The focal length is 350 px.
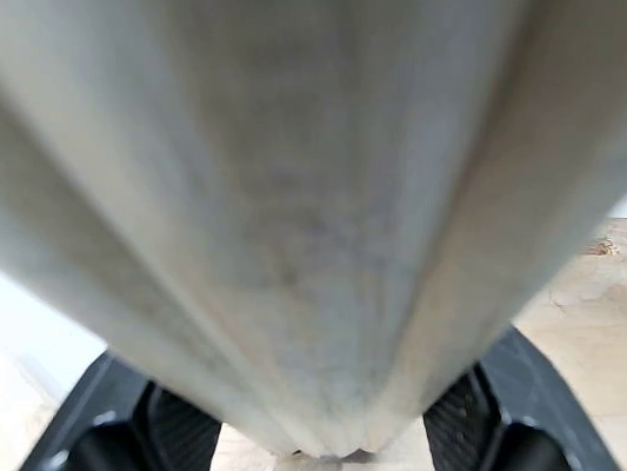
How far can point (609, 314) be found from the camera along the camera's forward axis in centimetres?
15.8

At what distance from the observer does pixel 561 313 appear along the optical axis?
15.0cm

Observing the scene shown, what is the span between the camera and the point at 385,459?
101mm

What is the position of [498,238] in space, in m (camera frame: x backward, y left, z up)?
(-0.045, -0.024, 0.000)

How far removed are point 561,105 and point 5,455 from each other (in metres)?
0.168

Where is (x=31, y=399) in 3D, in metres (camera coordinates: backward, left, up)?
(-0.125, 0.096, -0.056)

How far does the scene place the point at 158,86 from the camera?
37mm

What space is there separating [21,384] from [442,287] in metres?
0.148

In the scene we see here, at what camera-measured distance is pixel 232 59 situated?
3.6cm

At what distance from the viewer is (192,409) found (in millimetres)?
68

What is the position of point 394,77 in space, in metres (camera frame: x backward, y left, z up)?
(-0.036, -0.008, 0.016)

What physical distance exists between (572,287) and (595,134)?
0.516ft

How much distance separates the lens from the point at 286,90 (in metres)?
0.037

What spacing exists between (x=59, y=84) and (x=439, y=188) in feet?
0.138

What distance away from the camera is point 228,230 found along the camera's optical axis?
0.148ft

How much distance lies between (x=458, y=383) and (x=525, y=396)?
11 mm

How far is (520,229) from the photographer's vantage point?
0.044 metres
